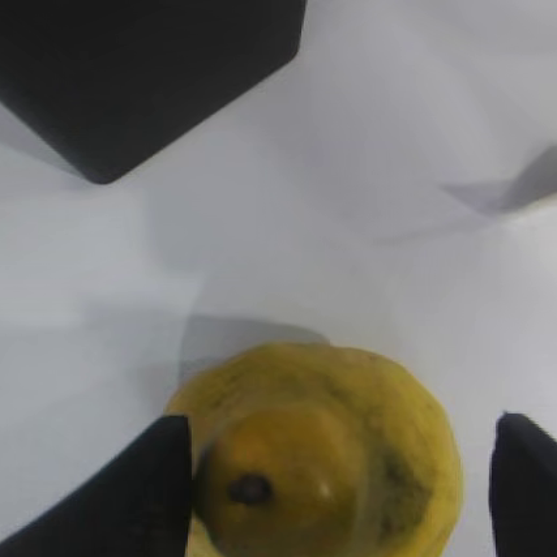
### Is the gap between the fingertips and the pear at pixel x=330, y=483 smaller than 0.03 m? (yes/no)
yes

